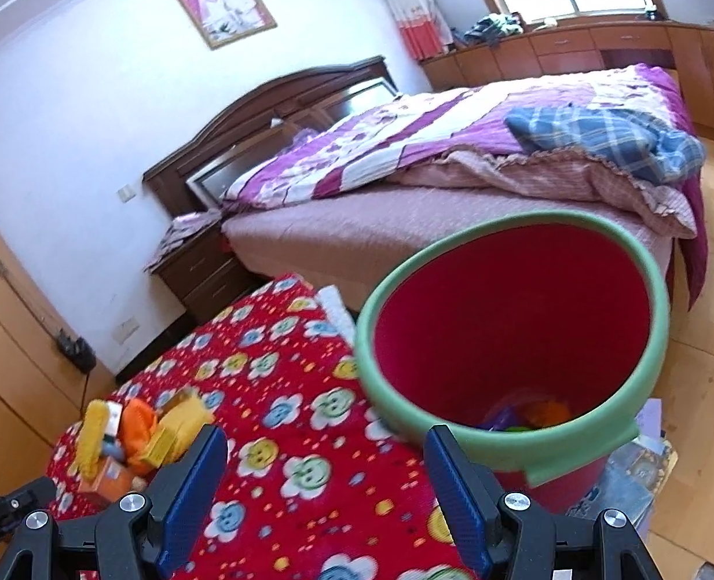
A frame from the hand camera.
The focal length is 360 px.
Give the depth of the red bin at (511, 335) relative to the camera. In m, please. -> 0.38 m
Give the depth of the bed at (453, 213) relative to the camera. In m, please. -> 0.70 m
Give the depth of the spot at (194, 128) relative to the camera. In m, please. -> 1.93 m
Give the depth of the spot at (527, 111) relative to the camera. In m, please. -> 0.60 m
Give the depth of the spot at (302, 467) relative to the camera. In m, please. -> 0.23 m
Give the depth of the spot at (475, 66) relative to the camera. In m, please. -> 2.53 m
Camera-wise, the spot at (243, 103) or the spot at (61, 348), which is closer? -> the spot at (61, 348)
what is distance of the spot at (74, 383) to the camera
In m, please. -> 1.21 m
